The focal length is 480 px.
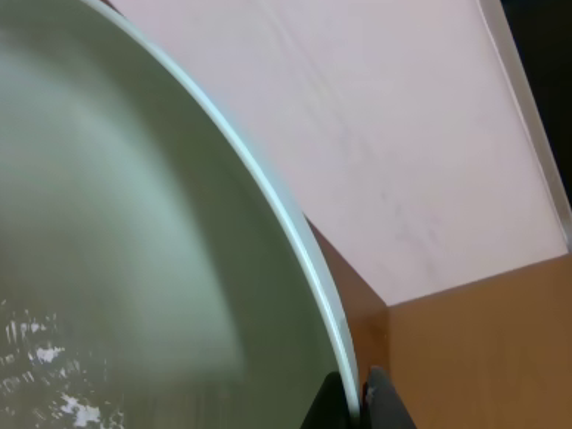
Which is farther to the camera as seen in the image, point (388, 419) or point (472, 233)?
point (472, 233)

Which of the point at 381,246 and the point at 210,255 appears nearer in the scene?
the point at 210,255

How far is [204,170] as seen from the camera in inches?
4.74

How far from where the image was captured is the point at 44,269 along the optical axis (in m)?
0.15

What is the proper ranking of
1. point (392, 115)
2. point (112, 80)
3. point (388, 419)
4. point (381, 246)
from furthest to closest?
point (381, 246) → point (392, 115) → point (112, 80) → point (388, 419)

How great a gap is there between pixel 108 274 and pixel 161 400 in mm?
39

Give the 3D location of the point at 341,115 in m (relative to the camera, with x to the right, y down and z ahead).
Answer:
(0.079, -0.137, 0.667)

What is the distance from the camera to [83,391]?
0.488 ft

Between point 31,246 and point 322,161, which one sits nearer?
point 31,246

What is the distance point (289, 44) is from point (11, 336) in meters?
0.52

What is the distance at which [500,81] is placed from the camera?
60.4cm

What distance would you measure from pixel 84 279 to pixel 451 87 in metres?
0.58

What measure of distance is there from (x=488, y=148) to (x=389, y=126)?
0.498 feet

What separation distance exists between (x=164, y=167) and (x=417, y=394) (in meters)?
0.79

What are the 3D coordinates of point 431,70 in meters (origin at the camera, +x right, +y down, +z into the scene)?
(0.188, -0.186, 0.604)

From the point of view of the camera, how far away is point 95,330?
5.66 inches

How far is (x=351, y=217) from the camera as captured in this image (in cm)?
80.2

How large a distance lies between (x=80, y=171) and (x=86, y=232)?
0.02 m

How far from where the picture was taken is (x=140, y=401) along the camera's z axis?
0.468 feet

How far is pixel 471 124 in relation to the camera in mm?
651

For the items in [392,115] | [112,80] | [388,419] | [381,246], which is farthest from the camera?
[381,246]

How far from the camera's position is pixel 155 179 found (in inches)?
5.05

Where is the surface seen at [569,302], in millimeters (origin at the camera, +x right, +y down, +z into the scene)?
(466, 145, 729)
